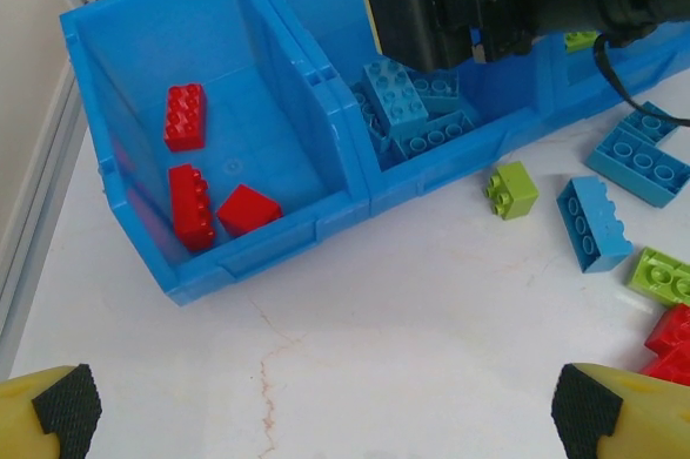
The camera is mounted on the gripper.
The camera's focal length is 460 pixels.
If the blue brick seen at x=602, y=247 must leave the photo by the nearest side, which way does it travel, left or right?
right
If I nudge the blue brick seen at x=602, y=247 horizontally to decrease its separation from the gripper, does it move left or right?
left
